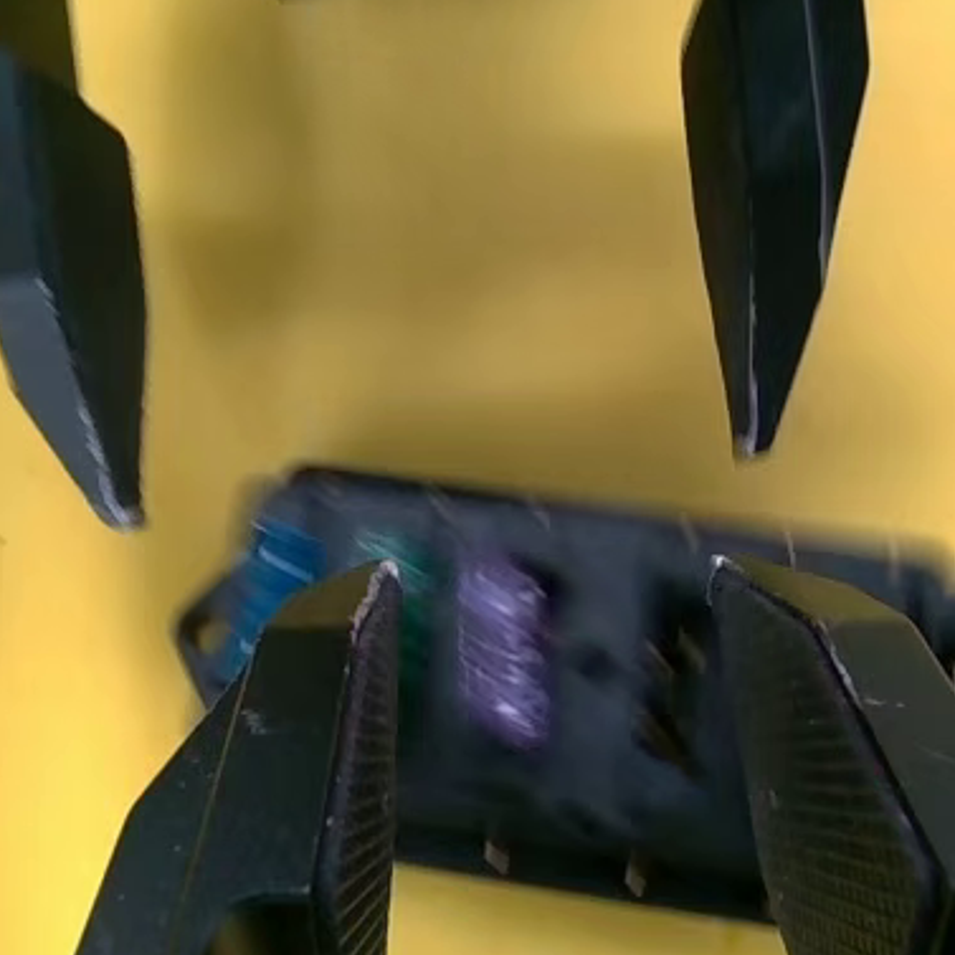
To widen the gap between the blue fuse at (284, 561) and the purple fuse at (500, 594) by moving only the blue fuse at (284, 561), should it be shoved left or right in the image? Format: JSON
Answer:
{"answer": "left"}
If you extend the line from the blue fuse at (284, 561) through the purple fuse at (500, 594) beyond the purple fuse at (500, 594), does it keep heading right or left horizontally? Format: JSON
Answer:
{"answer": "right"}
